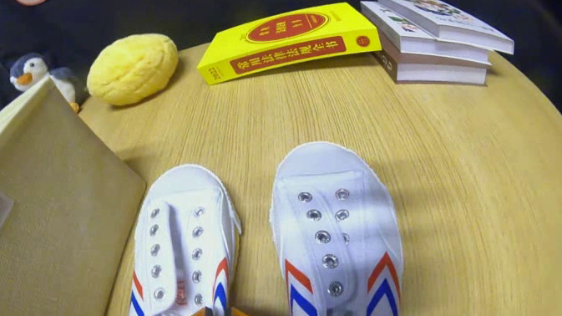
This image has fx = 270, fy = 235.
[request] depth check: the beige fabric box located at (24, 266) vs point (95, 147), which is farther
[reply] point (95, 147)
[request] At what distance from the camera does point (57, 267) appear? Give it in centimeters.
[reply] roughly 13.1 centimeters
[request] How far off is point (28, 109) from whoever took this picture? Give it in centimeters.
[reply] roughly 13.2 centimeters
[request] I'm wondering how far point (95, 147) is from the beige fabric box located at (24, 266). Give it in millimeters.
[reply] roughly 131 millimeters
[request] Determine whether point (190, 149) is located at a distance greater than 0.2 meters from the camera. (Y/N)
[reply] Y
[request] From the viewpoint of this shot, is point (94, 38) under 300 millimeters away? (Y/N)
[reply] N
